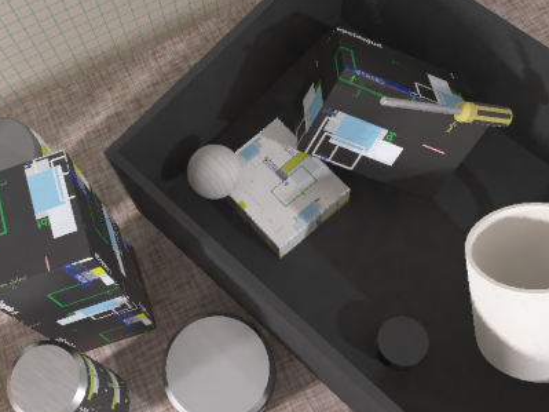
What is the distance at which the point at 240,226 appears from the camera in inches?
24.52

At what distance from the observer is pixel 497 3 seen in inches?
27.20

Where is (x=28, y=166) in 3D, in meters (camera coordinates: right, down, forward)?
(-0.146, -0.024, 0.427)

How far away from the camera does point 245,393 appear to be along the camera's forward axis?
544 mm

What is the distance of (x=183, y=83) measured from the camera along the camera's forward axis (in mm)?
538

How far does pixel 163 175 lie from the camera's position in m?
0.611

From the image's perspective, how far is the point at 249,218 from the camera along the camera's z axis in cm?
59.9

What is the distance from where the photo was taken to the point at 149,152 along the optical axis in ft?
1.845

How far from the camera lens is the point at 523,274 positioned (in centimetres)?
55.5

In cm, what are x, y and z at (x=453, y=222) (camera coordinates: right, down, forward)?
(14.1, 1.3, 61.9)

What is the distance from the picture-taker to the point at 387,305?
23.50 inches
